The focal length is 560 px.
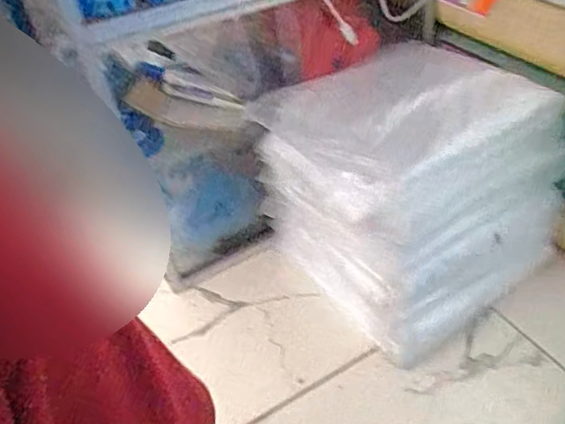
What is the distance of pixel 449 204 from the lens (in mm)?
520

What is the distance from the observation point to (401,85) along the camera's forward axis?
2.020 ft

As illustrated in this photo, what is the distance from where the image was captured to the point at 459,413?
525 mm

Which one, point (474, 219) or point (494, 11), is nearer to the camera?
point (474, 219)

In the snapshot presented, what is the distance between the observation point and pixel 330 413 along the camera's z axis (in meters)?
0.55

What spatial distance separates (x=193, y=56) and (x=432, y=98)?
12.43 inches

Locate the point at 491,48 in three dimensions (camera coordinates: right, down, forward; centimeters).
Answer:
(24.9, -19.6, 65.8)

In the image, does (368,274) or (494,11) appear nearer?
(368,274)

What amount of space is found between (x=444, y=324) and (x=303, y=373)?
0.16 metres

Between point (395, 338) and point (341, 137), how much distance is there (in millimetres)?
211

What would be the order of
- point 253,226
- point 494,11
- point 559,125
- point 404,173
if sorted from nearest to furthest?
point 404,173
point 559,125
point 494,11
point 253,226

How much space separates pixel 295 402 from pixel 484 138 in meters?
0.32

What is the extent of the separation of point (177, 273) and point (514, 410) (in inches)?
16.75

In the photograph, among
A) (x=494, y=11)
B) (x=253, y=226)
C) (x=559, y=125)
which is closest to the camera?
(x=559, y=125)

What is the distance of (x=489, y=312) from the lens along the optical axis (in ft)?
1.97

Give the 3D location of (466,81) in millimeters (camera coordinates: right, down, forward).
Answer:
(195, -138, 585)

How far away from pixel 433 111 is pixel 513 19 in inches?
5.92

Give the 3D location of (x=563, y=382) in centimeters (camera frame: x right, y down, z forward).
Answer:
(28.7, 17.4, 53.2)

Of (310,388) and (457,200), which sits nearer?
(457,200)

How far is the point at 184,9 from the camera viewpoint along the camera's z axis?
0.54 metres

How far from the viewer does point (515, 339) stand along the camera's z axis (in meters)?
0.58

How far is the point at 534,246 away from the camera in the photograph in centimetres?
60.4

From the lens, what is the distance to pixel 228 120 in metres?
0.68
